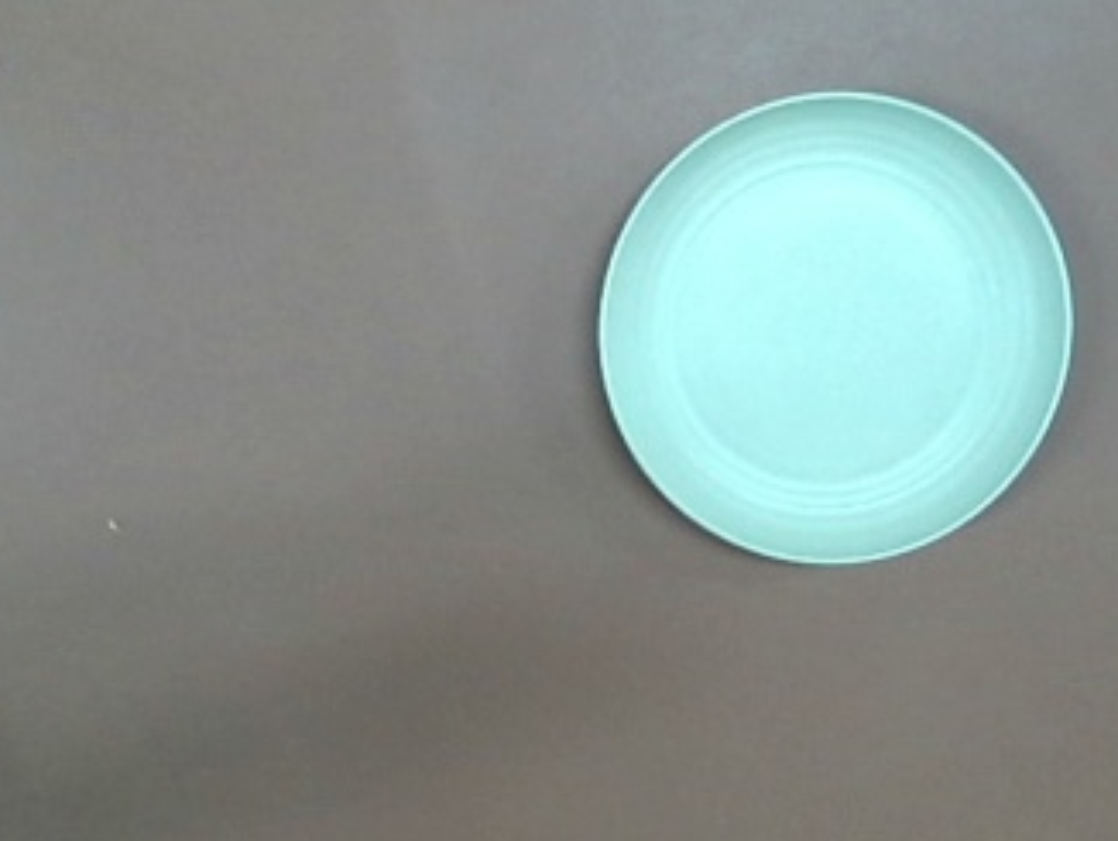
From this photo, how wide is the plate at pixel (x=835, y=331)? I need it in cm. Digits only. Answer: 22.4
